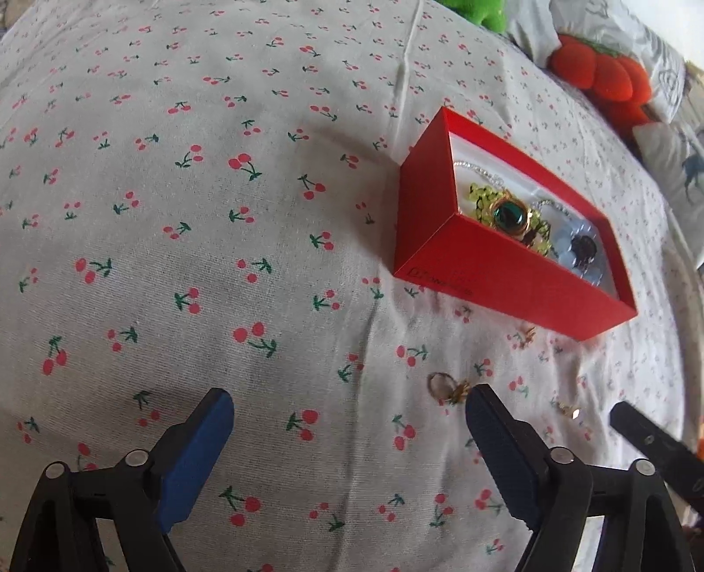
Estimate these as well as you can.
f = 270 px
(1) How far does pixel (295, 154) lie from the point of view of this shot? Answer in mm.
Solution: 168 millimetres
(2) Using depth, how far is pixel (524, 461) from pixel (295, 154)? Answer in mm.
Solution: 176 millimetres
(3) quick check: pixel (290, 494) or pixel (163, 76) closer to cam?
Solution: pixel (290, 494)
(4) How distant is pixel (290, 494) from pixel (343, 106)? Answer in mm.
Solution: 232 millimetres
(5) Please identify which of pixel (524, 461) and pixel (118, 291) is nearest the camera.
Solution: pixel (524, 461)
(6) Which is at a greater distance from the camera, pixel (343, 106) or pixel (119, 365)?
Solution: pixel (343, 106)
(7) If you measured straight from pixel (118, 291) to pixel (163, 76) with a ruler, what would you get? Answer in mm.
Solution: 161 millimetres
